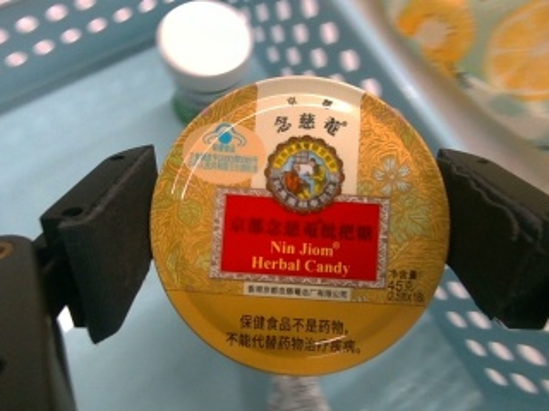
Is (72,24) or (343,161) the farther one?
(72,24)

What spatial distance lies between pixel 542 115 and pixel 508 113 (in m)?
0.016

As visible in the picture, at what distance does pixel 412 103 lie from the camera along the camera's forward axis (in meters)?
0.135

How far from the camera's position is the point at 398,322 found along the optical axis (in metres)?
0.080

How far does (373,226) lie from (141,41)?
0.201m

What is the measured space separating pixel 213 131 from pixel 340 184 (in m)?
0.030

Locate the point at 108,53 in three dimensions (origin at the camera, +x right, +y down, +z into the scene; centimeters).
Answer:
(-9.7, -8.9, 21.5)

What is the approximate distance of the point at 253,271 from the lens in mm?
79

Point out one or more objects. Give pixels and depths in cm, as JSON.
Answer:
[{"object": "round yellow candy tin", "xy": [301, 225], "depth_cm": 8.0}, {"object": "white-capped jar", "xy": [206, 45], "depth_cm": 16.1}]

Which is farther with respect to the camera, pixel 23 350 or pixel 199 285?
pixel 199 285

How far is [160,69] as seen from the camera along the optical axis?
217 millimetres

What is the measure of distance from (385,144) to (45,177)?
18.3cm

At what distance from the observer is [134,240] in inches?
3.33

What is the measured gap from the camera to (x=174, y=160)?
3.16 inches

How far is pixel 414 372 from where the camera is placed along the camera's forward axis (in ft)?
0.611

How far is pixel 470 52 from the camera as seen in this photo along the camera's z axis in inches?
7.93

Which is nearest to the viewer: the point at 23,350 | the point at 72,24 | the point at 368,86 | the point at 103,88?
the point at 23,350

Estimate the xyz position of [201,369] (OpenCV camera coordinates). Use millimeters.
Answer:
(-35, 79, 177)
